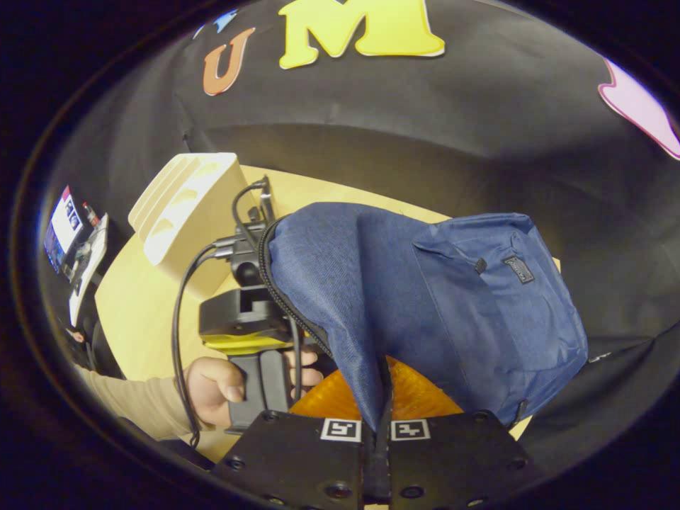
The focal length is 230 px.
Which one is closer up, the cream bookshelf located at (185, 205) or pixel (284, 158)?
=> The cream bookshelf located at (185, 205)
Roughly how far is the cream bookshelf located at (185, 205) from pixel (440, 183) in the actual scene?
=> 16.8 inches
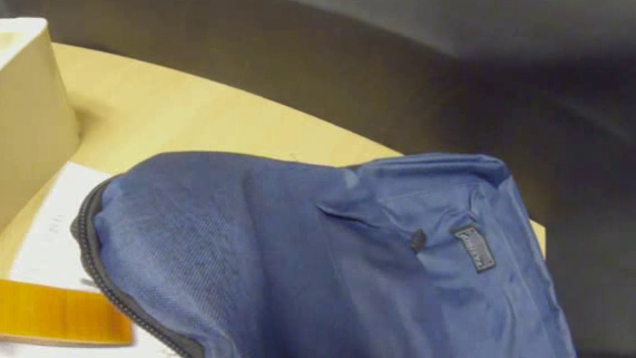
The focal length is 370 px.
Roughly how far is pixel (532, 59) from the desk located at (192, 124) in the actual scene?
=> 14.2 inches
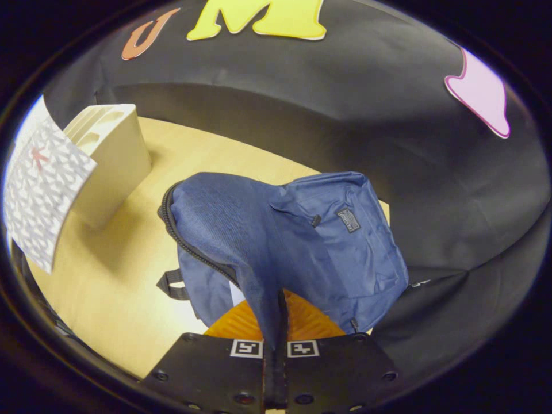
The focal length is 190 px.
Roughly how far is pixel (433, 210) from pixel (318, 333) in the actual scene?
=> 16.5 inches
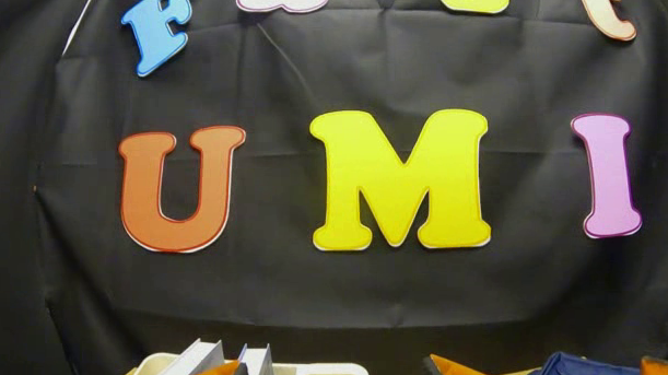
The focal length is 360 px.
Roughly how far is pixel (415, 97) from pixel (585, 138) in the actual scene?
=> 13.8 inches
